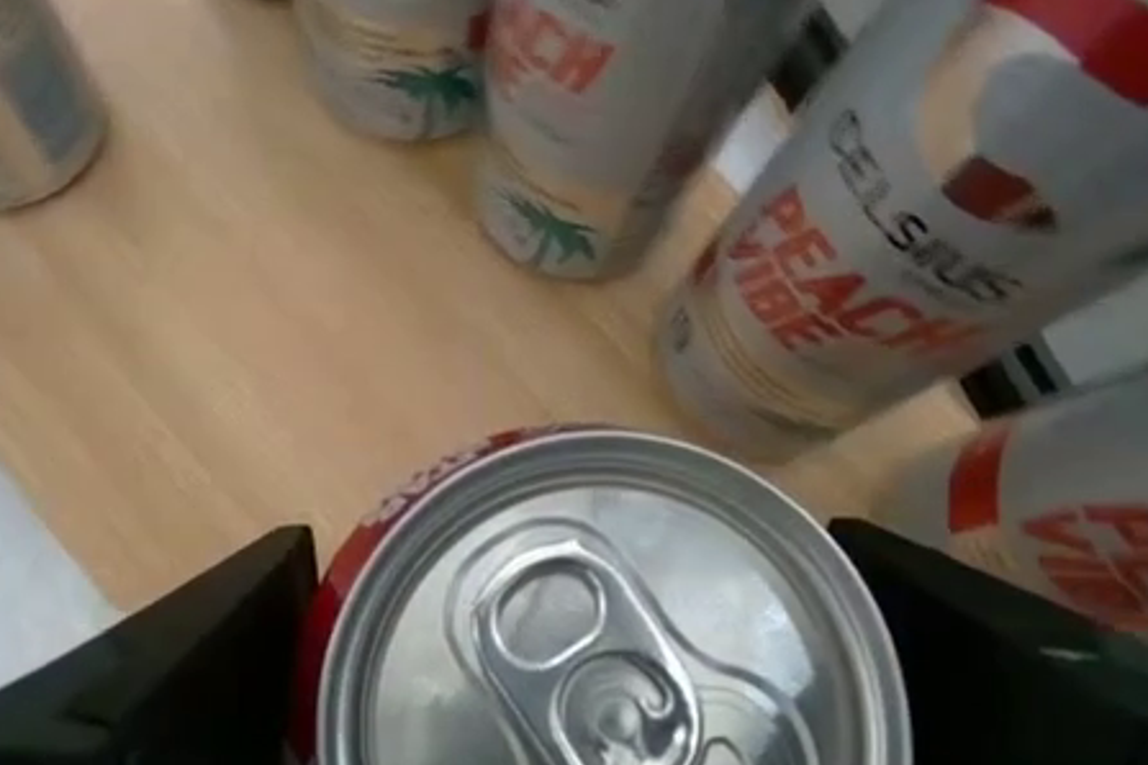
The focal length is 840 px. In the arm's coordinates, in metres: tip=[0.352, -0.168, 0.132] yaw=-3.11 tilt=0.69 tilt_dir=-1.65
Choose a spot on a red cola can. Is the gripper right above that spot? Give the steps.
Red cola can: pixel (604, 668)
Spot straight below the gripper: (572, 576)
Offset right in the picture ~ -0.003 m
Offset up in the picture ~ -0.013 m
Picture right, in the arm's axes = (cos(yaw), sin(yaw)) = (cos(-3.11), sin(-3.11)) = (-1.000, -0.032)
Picture up, in the arm's axes = (-sin(yaw), cos(yaw)) = (0.032, -1.000)
Move = offset right * picture right + offset up * picture up = -0.003 * (-1.000, -0.032) + (-0.013) * (0.032, -1.000) = (0.003, 0.013) m
Goal = tip + move = (0.352, -0.168) + (0.003, 0.013) = (0.355, -0.155) m
Length of the move = sqrt(0.003**2 + 0.013**2) = 0.013 m
Lined up (within 0.02 m)? 0.013 < 0.02, so yes
